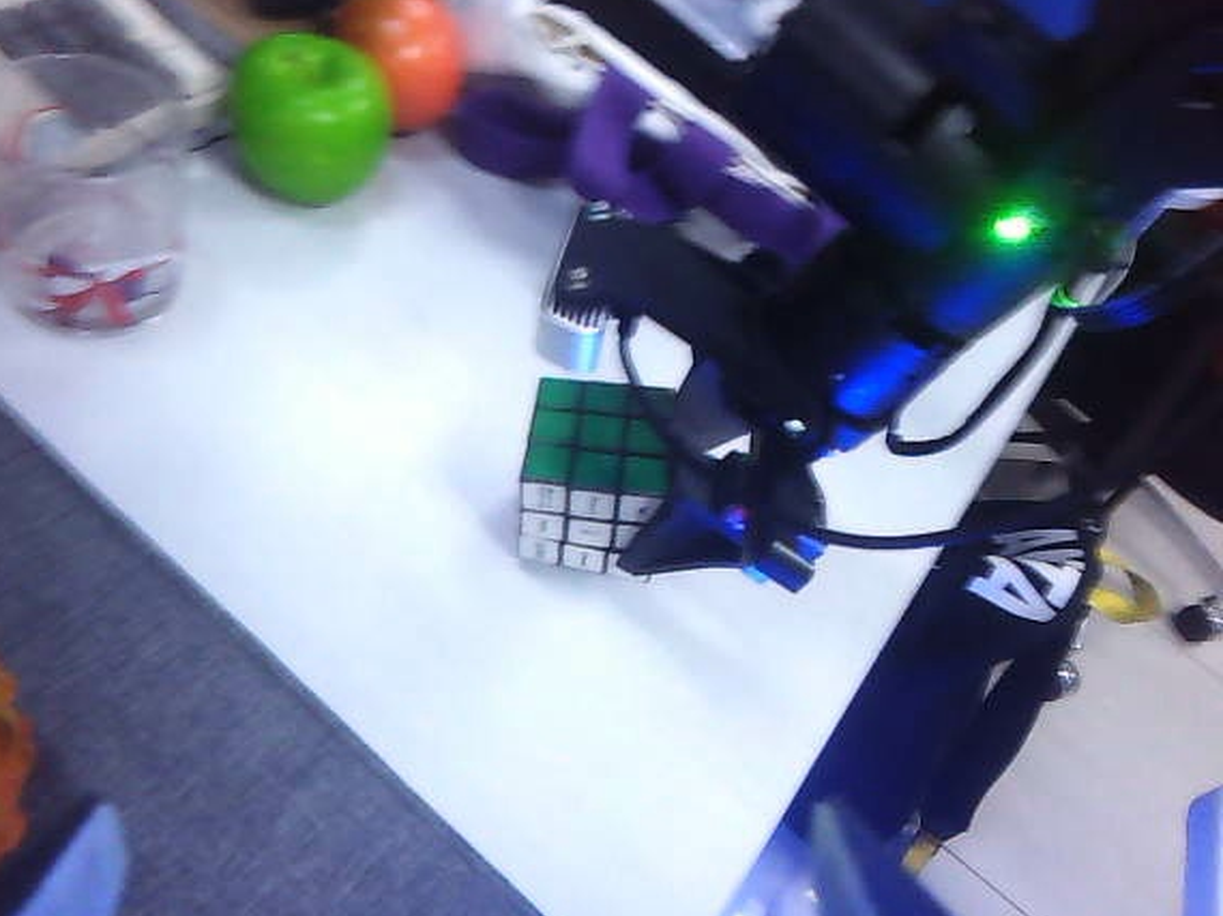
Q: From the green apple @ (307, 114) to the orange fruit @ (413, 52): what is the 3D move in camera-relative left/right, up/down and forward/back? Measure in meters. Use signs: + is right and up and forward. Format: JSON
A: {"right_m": 0.041, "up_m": 0.052, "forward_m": 0.059}
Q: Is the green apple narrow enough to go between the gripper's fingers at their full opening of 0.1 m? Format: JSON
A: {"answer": true}
